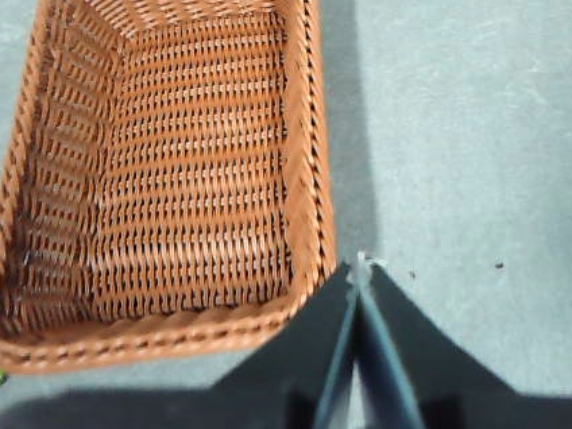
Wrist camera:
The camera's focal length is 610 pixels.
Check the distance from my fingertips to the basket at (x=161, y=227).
approximately 289 millimetres

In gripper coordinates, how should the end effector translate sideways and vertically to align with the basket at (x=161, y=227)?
left by 130 millimetres, down by 111 millimetres

